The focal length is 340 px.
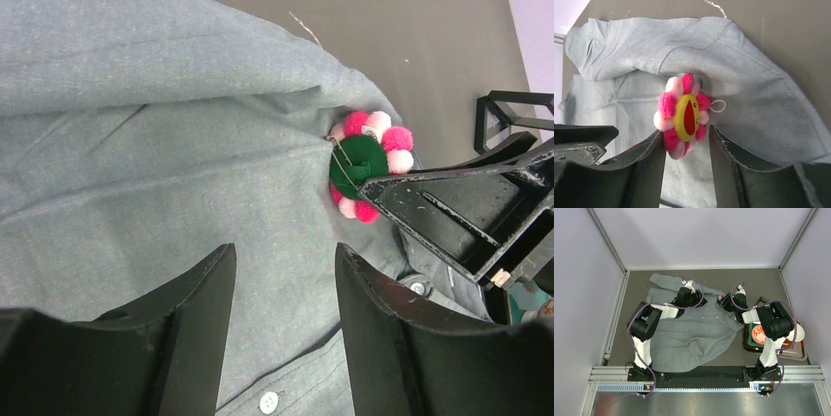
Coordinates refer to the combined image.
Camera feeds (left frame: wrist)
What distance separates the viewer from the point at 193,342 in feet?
0.278

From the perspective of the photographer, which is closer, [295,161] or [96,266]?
[96,266]

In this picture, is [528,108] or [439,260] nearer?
[439,260]

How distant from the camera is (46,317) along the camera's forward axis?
3.9cm

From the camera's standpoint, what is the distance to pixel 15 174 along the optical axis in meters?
0.133

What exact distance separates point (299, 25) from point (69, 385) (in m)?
0.251

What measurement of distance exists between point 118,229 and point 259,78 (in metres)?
0.095

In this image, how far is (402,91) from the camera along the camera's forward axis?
30.5cm

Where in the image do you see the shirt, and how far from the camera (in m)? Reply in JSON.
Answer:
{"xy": [156, 156], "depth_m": 0.168}

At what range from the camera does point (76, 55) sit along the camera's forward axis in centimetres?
12.1

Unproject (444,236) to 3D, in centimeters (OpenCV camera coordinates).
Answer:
(9.5, 1.6, 19.5)

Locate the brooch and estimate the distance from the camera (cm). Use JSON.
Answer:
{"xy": [368, 166], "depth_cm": 20.9}

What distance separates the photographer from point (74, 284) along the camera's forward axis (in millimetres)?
143

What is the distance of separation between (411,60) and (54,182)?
31.2cm

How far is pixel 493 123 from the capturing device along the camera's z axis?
1.287ft

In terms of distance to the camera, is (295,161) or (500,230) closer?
(500,230)

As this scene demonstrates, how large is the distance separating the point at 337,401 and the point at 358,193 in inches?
5.30

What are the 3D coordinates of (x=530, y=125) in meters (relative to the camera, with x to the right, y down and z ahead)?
(0.296, -0.099, 0.398)

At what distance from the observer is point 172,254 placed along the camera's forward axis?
0.167 metres
